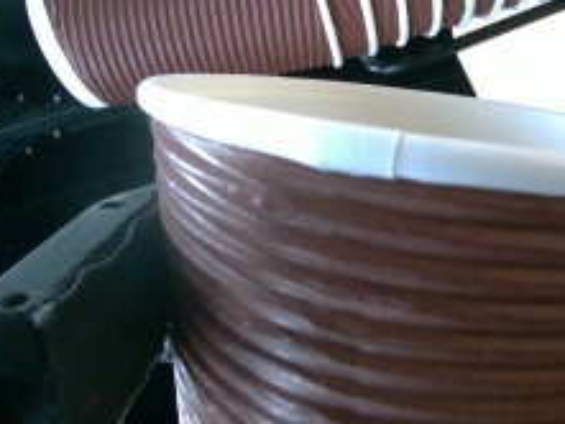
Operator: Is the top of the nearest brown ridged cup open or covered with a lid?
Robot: Open, with no lid
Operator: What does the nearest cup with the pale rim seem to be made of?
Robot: Paper or thin card
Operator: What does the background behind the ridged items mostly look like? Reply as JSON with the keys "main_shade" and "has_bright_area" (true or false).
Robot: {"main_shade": "dark", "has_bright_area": true}
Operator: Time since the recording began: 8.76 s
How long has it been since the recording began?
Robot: 8.76 s
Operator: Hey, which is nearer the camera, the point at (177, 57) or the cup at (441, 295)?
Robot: the cup at (441, 295)
